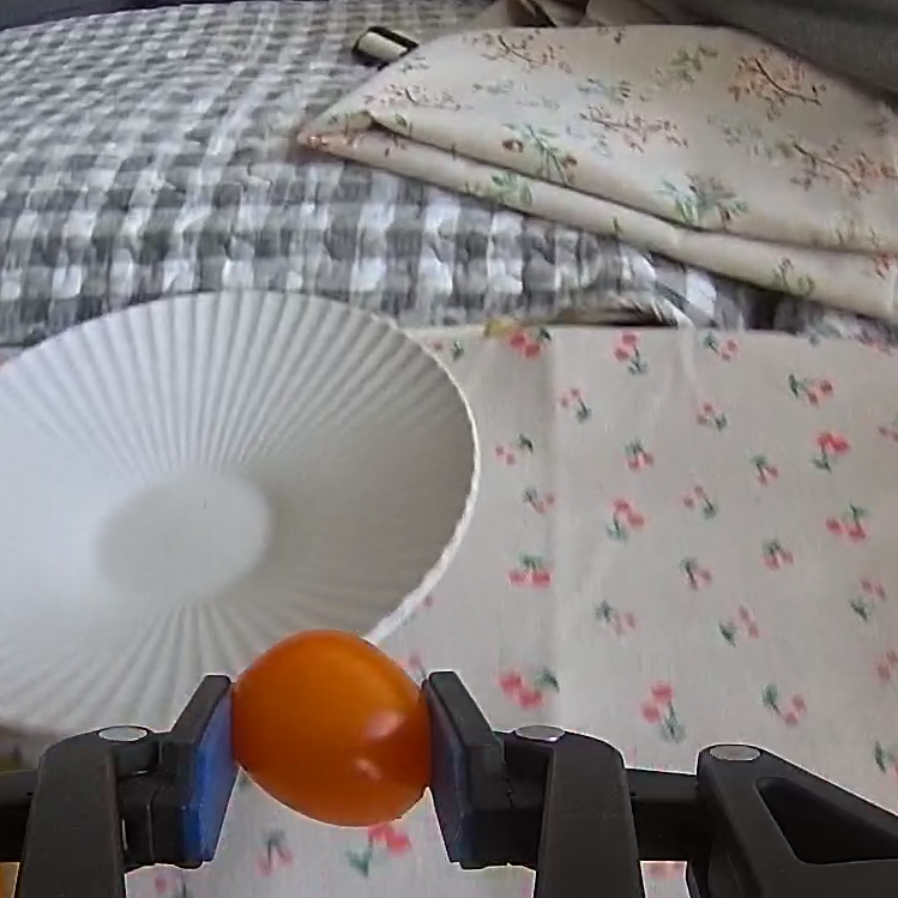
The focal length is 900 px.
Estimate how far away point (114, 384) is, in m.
0.37
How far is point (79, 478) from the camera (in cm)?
34.5
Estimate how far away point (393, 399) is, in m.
0.33
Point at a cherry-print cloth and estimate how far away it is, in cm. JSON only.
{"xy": [832, 558], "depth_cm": 27.2}
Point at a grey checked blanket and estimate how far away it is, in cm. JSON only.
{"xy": [40, 179], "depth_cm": 46.5}
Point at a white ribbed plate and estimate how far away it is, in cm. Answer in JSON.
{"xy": [193, 481], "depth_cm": 34.7}
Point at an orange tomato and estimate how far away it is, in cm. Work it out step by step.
Position in the image: (326, 719)
Edge pixels: (330, 632), (330, 823)
Apparent size = 823 − 632 = 191 px
Real size ≈ 2.9 cm
Depth = focal length × real size ÷ apparent size = 900 × 2.9 ÷ 191 = 13.7 cm
